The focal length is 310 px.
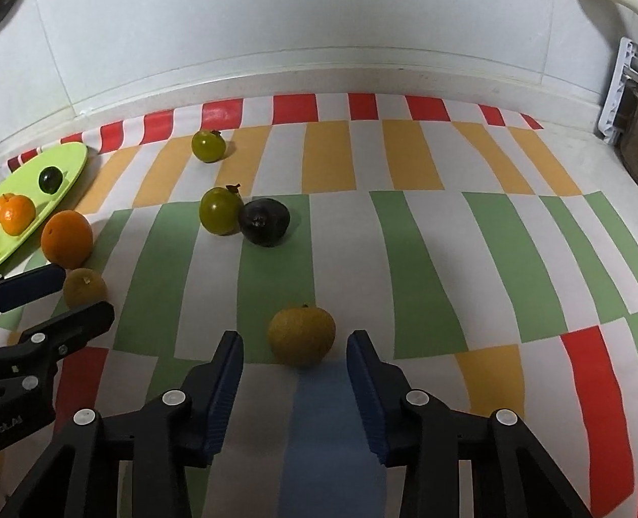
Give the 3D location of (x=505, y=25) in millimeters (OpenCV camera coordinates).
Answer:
(211, -251, 222)

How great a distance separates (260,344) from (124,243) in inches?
4.88

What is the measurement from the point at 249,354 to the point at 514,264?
154 millimetres

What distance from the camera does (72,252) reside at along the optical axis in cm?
15.6

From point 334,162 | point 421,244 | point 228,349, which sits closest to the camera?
point 228,349

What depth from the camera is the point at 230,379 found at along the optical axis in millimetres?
87

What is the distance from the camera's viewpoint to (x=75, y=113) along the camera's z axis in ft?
0.883

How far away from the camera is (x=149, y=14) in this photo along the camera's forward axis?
0.667 feet

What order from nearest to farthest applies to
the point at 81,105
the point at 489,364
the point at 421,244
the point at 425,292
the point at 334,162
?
the point at 489,364 → the point at 425,292 → the point at 421,244 → the point at 334,162 → the point at 81,105

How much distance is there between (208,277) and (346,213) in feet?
0.295

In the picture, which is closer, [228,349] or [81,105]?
[228,349]

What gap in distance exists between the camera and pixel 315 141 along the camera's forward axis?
24.6 cm

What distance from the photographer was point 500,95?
0.275m

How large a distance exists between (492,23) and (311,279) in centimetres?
33.3

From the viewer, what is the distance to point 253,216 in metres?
0.161

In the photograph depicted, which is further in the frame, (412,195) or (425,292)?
(412,195)

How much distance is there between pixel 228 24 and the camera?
0.230 metres

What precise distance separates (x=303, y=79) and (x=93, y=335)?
0.279 m

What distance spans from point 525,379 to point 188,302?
0.173 metres

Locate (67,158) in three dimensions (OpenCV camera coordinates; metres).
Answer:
(-0.280, -0.114, 0.252)

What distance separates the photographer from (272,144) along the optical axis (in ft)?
0.808

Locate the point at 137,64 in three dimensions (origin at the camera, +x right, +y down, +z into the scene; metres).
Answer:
(-0.190, -0.211, 0.245)

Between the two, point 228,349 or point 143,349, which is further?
point 143,349
